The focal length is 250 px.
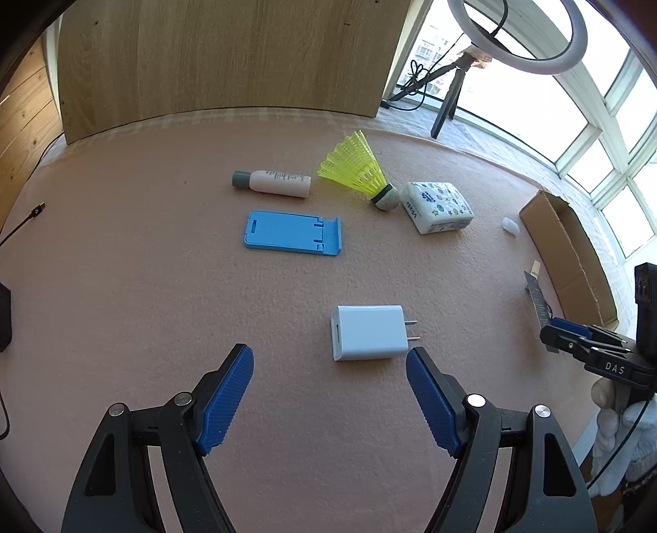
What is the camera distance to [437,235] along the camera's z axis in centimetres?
24.7

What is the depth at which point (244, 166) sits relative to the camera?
232mm

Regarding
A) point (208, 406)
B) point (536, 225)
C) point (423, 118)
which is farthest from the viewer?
point (423, 118)

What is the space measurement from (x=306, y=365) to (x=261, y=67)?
369 millimetres

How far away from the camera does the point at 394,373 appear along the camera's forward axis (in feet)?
0.56

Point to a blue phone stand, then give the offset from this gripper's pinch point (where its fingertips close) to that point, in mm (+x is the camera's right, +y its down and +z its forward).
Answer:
[292,233], offset (-30, -72, 70)

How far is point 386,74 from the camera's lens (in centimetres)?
28.7

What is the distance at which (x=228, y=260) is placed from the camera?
0.598 ft

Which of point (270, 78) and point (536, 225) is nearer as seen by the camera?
point (270, 78)

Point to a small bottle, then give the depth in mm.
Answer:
(274, 184), 208 mm

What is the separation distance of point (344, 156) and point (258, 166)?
92mm

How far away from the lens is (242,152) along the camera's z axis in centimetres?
24.2

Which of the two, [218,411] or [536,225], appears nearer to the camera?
[218,411]

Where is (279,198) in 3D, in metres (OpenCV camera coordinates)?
(-0.046, -0.074, 0.220)

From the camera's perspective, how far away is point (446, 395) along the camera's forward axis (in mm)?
76

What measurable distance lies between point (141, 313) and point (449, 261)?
0.902ft

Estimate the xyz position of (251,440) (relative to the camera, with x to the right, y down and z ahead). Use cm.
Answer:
(-4.9, 10.1, 13.0)

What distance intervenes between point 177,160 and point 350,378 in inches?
10.79

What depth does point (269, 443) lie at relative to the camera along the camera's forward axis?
132 millimetres

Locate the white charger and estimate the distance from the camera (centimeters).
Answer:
(367, 332), 15.7 centimeters
